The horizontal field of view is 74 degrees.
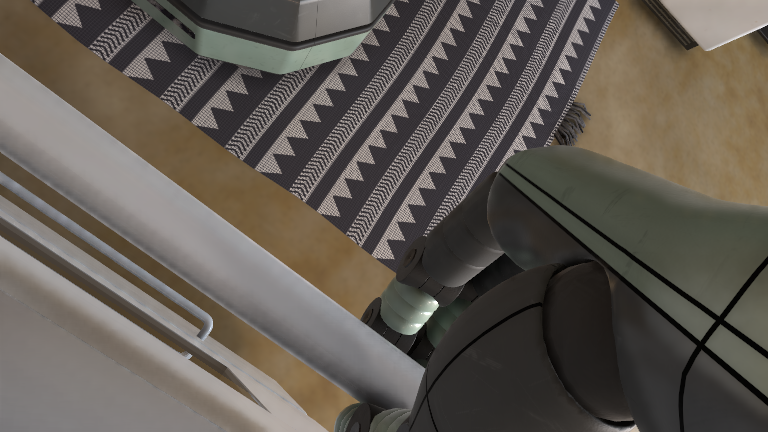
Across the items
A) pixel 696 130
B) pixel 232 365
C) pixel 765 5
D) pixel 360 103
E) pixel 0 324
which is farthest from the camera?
pixel 696 130

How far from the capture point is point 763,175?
1.591m

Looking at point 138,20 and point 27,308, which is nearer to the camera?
point 27,308

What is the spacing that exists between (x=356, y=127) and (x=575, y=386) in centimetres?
103.2

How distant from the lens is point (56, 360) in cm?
12.4

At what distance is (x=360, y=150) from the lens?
42.83 inches

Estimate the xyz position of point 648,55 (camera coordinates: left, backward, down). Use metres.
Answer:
(-0.765, -1.463, -0.464)

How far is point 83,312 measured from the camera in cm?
18.1

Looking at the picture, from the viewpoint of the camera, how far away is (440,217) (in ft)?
3.740

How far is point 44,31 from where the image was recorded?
896 millimetres

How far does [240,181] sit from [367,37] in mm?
432

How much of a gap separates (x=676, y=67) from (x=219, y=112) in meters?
1.317

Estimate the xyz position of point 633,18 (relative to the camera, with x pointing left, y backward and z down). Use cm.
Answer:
(-71.9, -145.8, -56.9)

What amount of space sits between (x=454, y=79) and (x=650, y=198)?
1160mm

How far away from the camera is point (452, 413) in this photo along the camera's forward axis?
101 mm

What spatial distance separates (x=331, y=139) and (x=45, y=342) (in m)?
0.962

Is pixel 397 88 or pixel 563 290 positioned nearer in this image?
pixel 563 290

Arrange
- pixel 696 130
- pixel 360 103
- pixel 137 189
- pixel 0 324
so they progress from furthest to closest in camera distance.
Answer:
1. pixel 696 130
2. pixel 360 103
3. pixel 137 189
4. pixel 0 324

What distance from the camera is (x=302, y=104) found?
1051mm

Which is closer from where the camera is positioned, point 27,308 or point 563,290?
point 563,290

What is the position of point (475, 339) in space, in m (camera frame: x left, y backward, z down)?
(-0.018, -0.098, 0.024)

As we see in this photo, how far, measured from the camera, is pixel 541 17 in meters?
1.324
